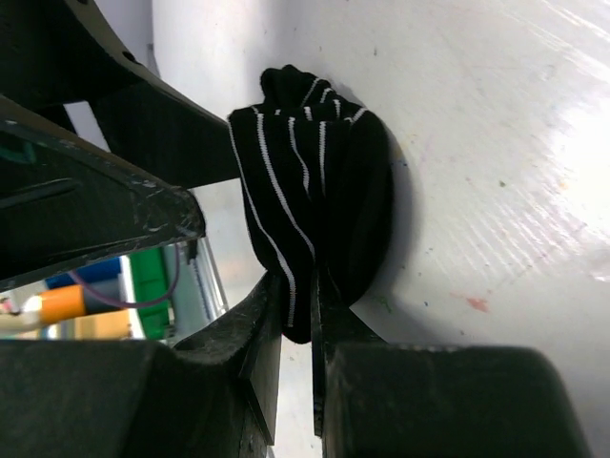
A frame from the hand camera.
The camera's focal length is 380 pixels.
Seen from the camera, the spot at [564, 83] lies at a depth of 3 in.
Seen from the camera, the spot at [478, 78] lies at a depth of 3 in.
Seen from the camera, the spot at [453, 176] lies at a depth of 4 in.
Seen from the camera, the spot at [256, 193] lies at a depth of 5 in.
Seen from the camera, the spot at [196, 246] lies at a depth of 18 in.
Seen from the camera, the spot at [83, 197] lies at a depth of 4 in.
